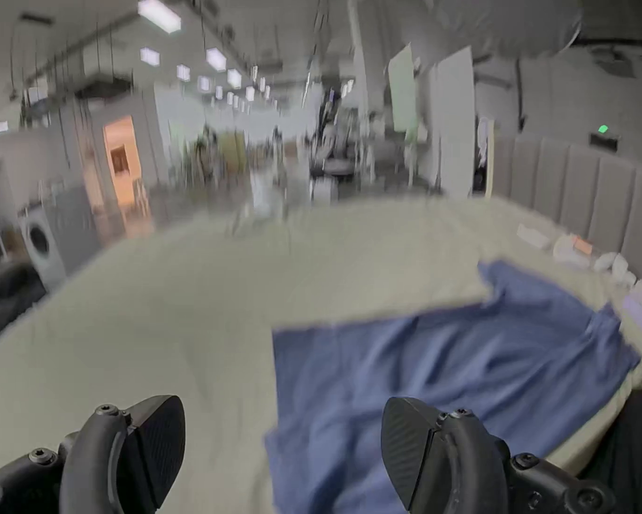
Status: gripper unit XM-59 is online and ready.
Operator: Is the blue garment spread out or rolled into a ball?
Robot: Spread out
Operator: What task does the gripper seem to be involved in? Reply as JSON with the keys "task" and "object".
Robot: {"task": "folding or handling laundry", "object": "blue garment"}
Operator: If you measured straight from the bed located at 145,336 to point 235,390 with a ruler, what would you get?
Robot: Around 24.0 centimeters.
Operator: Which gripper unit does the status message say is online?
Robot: XM-59
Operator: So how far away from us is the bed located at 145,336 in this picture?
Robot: Around 41.3 centimeters.
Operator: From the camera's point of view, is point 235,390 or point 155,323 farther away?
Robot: Point 155,323.
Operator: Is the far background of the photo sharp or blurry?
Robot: Blurry
